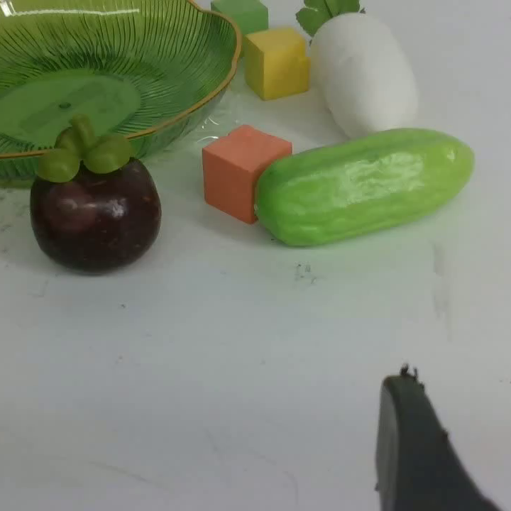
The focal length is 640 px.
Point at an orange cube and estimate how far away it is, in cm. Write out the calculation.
Position in the image: (238, 157)
Opposite edges: (218, 208), (257, 130)
Span in the image = √((257 − 218)² + (208 − 130)²) = 87 px
Actual span ≈ 4.7 cm
Distance from the camera = focal length × actual span ÷ span in the image = 640 × 4.7 ÷ 87 = 34.6 cm
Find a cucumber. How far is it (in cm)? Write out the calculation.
Position in the image: (358, 187)
Opposite edges: (256, 213), (473, 156)
Span in the image = √((473 − 256)² + (213 − 156)²) = 224 px
Actual span ≈ 11.5 cm
Distance from the camera = focal length × actual span ÷ span in the image = 640 × 11.5 ÷ 224 = 32.9 cm
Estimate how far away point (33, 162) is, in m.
0.352
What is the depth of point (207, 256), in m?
0.331
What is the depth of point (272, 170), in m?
0.319
